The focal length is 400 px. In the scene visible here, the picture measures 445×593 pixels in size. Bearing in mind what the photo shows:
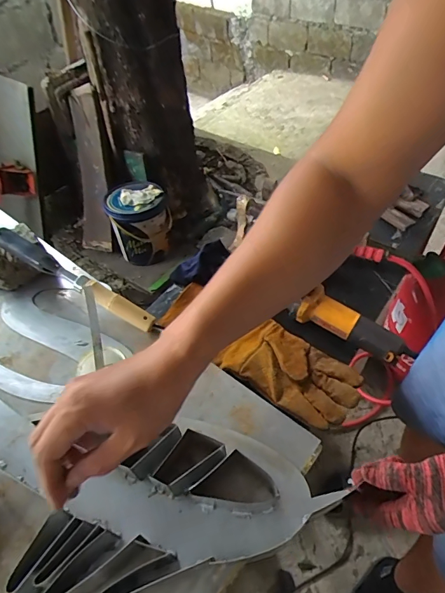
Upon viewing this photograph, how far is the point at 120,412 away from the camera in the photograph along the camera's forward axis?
298 mm

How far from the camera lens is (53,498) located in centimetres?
30.1

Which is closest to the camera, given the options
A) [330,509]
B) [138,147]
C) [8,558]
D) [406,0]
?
[406,0]

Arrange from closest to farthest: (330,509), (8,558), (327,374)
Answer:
(8,558), (327,374), (330,509)

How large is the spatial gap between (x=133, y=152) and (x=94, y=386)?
1364mm

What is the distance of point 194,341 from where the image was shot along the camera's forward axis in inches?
12.92

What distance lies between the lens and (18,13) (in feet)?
5.14

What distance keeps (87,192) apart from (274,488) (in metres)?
1.41

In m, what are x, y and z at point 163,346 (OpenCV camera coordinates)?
(-0.050, 0.042, 0.336)

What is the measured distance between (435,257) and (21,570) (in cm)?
101.2

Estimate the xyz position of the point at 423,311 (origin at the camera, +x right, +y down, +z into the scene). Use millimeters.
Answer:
(552, 41, 1088)

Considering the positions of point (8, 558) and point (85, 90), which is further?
point (85, 90)

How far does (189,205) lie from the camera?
70.95 inches

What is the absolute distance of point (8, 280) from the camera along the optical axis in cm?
66.7

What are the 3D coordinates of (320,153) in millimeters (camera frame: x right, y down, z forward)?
(86, -126, 351)

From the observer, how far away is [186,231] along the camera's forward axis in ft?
5.45

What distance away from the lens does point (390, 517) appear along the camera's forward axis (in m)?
0.42

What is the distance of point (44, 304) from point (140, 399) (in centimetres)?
42.9

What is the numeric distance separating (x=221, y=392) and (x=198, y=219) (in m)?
1.27

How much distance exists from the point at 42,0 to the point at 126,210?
1033 mm

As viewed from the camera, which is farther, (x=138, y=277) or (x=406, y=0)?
(x=138, y=277)

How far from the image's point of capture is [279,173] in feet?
7.58

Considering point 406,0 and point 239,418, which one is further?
point 239,418
